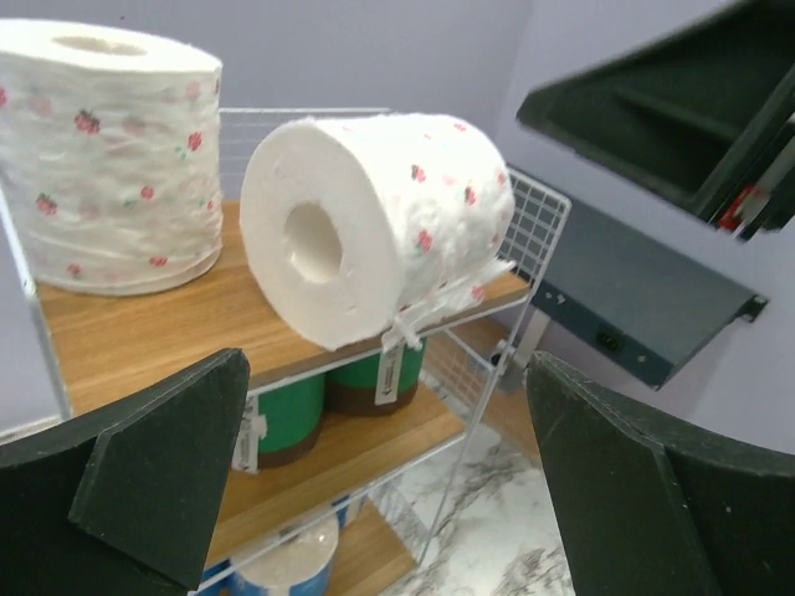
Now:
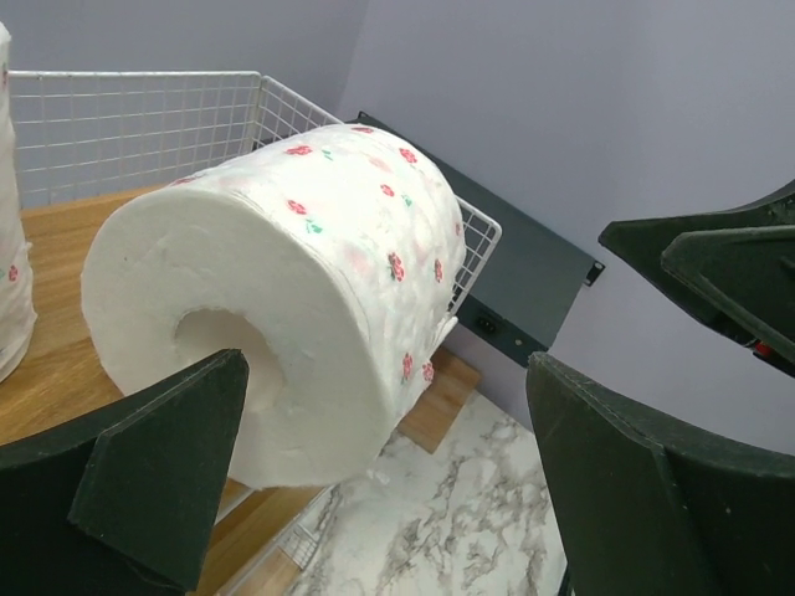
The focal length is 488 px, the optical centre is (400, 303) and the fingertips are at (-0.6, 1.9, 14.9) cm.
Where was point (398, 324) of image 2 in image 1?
[414, 207]
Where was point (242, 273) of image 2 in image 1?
[318, 176]
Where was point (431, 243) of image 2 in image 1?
[463, 175]
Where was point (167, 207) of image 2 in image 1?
[280, 137]
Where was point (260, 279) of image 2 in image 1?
[327, 178]
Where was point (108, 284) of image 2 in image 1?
[251, 200]
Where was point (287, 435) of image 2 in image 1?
[346, 298]
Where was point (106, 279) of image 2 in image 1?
[252, 196]
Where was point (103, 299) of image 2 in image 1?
[249, 212]
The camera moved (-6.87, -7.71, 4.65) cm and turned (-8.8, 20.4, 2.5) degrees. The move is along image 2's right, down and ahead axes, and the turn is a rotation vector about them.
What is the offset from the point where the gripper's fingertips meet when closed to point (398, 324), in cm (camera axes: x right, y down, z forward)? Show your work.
Same point in image 1: (414, 207)
Lens distortion: small
With the camera's turn undone = (414, 207) rotated by (8.8, -20.4, -2.5) degrees = (224, 121)
Shift in y = 121 - 324 = -203 px
Pixels from centre = 121 - 303 = -182 px
Depth = (focal length * move down - pixels from centre * move ahead) / shift = (488 * (-7.71) - (-182) * 4.65) / (-203) = (-3762.48 - (-846.3)) / (-203) = -2916.18 / (-203) = 14.4 cm
Right of the camera = (x - centre x) * depth / focal length = (398 - 400) * 14.4 / 488 = -0.1 cm
Down from the camera = (y - centre y) * depth / focal length = (324 - 303) * 14.4 / 488 = 0.6 cm
From the fingertips = (right, down, depth) - fingertips = (-0.1, 0.6, 14.4) - (-0.6, 1.9, 14.9) = (0.5, -1.3, -0.5) cm
Between the fingers? maybe
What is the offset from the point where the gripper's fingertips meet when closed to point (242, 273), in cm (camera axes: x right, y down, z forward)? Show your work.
Same point in image 1: (318, 176)
Lens distortion: small
With the camera's turn undone = (318, 176) rotated by (8.8, -20.4, -2.5) degrees = (98, 74)
Shift in y = 74 - 273 = -199 px
Pixels from centre = 74 - 303 = -229 px
Depth = (focal length * move down - pixels from centre * move ahead) / shift = (488 * (-7.71) - (-229) * 4.65) / (-199) = (-3762.48 - (-1064.85)) / (-199) = -2697.63 / (-199) = 13.6 cm
Right of the camera = (x - centre x) * depth / focal length = (242 - 400) * 13.6 / 488 = -4.4 cm
Down from the camera = (y - centre y) * depth / focal length = (273 - 303) * 13.6 / 488 = -0.8 cm
From the fingertips = (right, down, depth) - fingertips = (-4.4, -0.8, 13.6) - (-0.6, 1.9, 14.9) = (-3.8, -2.7, -1.3) cm
Between the fingers? no
